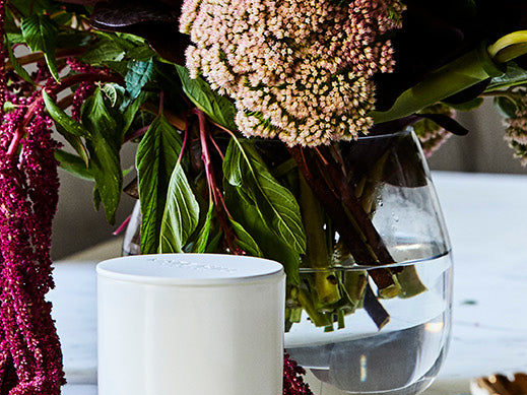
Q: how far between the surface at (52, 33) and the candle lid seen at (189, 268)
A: About 17.5 cm.
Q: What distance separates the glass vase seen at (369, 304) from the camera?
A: Around 122.8 cm.
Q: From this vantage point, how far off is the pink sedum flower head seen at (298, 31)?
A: 109.6 cm from the camera.
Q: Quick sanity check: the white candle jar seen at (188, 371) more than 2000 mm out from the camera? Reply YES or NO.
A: NO
